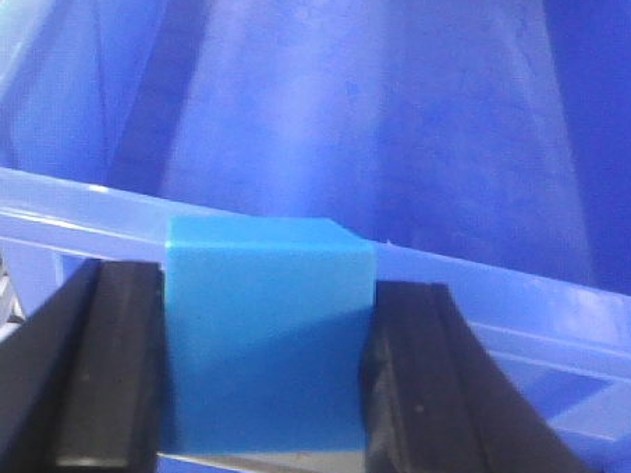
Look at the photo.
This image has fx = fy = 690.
direct distance the surface at (63, 260)–the surface at (546, 221)	34 centimeters
greater camera distance (the surface at (610, 448), the surface at (411, 380))	The surface at (610, 448)
the surface at (546, 221) depth value	47 centimeters
distance camera to the surface at (63, 260)	22 centimeters
distance from camera to the surface at (630, 436)	34 centimeters
extra camera distance the surface at (542, 365) compared to the surface at (408, 457)	15 centimeters
Euclidean distance the surface at (411, 380) to the surface at (610, 448)	30 centimeters
